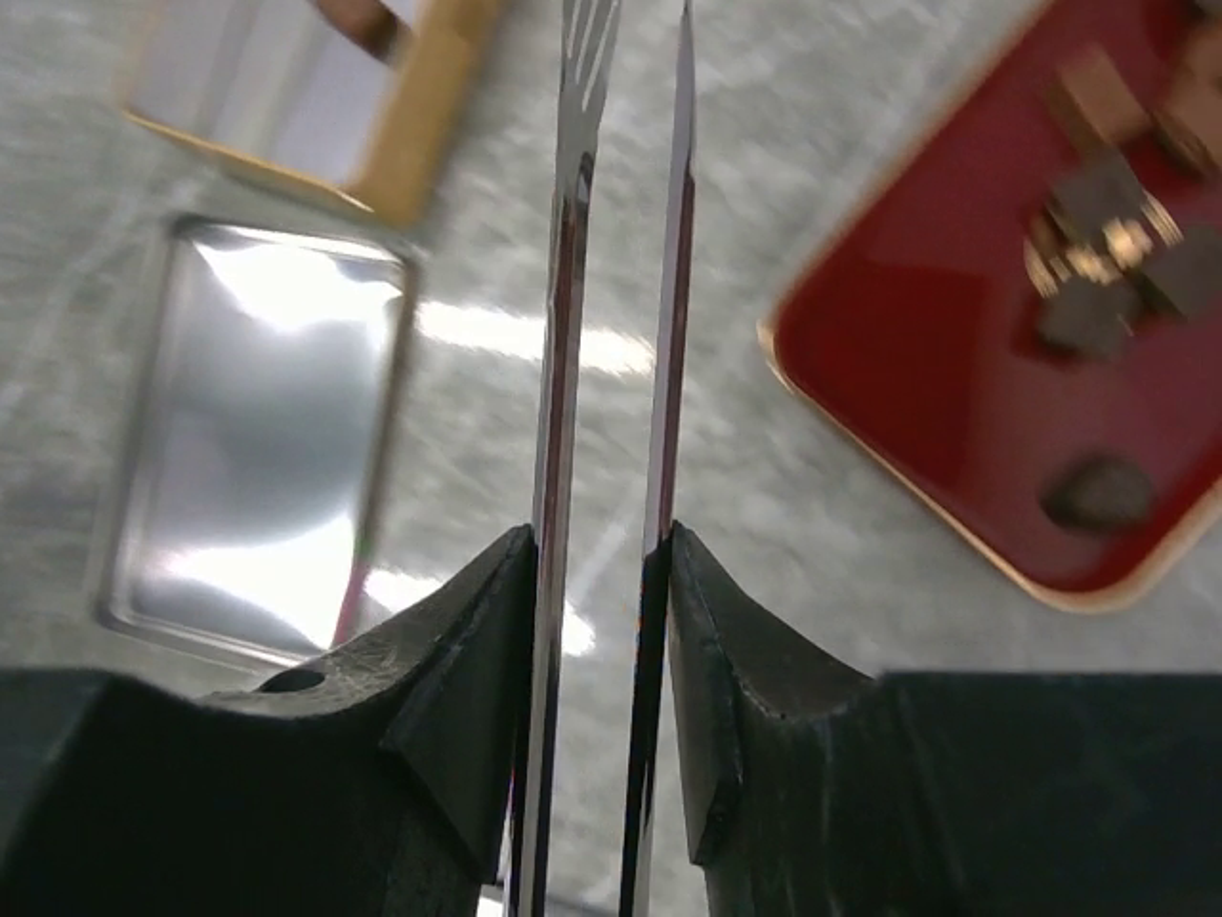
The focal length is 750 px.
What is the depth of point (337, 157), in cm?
33.9
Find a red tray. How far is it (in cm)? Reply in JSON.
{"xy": [902, 335], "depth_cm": 29.8}
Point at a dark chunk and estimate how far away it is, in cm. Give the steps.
Position in the image: (1104, 495)
Endpoints: (1098, 457), (1098, 532)
Span in the image = 532 - 457 = 75 px
True span ~ 2.7 cm
Distance = focal length * true span / span in the image = 750 * 2.7 / 75 = 27.0 cm
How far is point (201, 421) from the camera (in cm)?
34.4
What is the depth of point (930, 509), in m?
0.294
